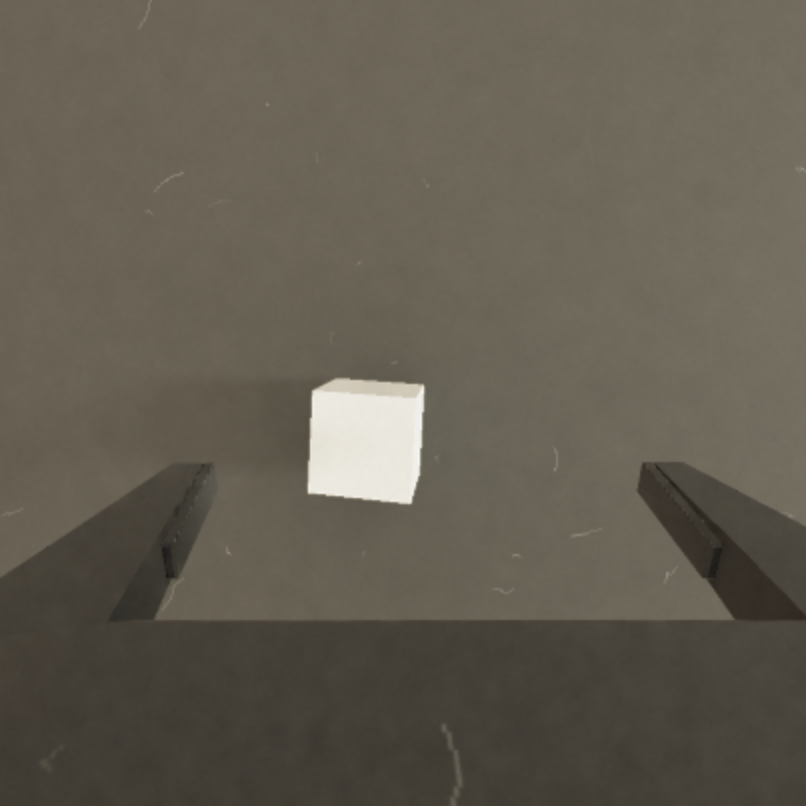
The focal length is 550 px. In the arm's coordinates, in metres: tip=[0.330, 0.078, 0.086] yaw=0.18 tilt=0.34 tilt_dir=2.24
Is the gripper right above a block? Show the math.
Block: pixel (367, 439)
Where the gripper would land: (441, 414)
Offset right in the image ≈ -0.018 m
Offset up in the image ≈ -0.003 m
Image right, in the arm's axes = (cos(yaw), sin(yaw)) = (cos(0.18), sin(0.18)) = (0.984, 0.179)
Image up, in the arm's axes = (-sin(yaw), cos(yaw)) = (-0.179, 0.984)
Move = offset right × image right + offset up × image up = -0.018 × (0.984, 0.179) + (-0.003) × (-0.179, 0.984) = (-0.017, -0.006) m
New position = tip + move = (0.330, 0.078) + (-0.017, -0.006) = (0.313, 0.072) m
Distance to move = √((-0.017)² + (-0.006)²) = 0.018 m
Lined up (within 0.02 m)? 0.018 < 0.02, so yes
